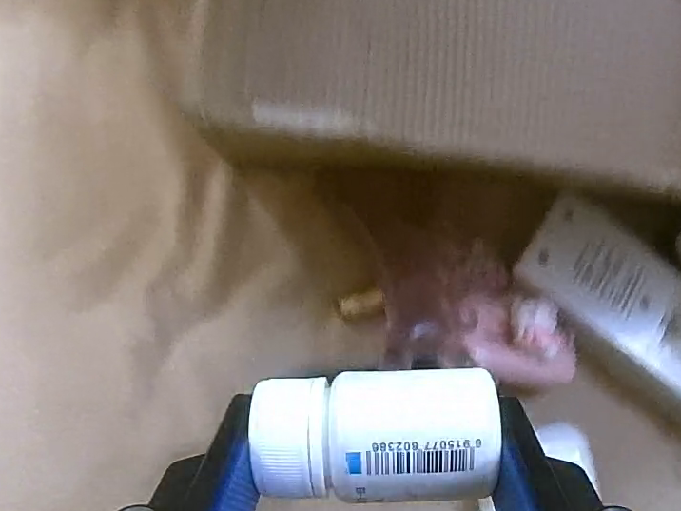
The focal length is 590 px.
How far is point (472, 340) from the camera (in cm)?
18.5
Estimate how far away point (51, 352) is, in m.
0.183
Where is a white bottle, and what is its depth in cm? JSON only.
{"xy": [368, 434], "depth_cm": 9.7}
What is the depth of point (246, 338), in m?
0.196
